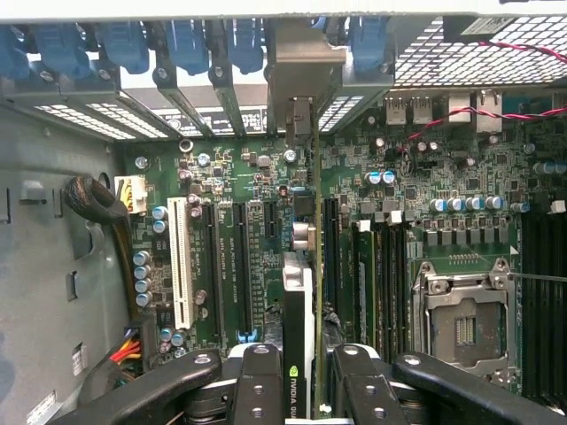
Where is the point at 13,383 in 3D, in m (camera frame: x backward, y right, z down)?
(-0.135, -0.105, 0.065)

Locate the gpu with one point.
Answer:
(299, 309)

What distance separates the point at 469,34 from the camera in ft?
0.36

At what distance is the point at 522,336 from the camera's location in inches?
9.93

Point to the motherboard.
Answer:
(248, 176)

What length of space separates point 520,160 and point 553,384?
16.6 centimetres

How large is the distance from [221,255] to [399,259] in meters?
0.12

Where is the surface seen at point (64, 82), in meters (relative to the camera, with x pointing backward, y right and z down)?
(-0.124, -0.078, -0.048)

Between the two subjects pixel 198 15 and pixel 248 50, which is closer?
pixel 198 15

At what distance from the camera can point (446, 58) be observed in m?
0.16

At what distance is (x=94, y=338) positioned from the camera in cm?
19.5

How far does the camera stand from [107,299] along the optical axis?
8.40 inches

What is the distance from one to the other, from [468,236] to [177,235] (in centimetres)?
19.9

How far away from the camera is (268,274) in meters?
0.24

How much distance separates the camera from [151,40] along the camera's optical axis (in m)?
0.12

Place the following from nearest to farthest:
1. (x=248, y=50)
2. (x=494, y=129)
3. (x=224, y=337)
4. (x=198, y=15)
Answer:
(x=198, y=15), (x=248, y=50), (x=494, y=129), (x=224, y=337)

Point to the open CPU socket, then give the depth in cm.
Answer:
(466, 328), 24.8 cm

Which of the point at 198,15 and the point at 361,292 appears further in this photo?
the point at 361,292

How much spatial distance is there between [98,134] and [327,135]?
142mm

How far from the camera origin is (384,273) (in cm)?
24.2
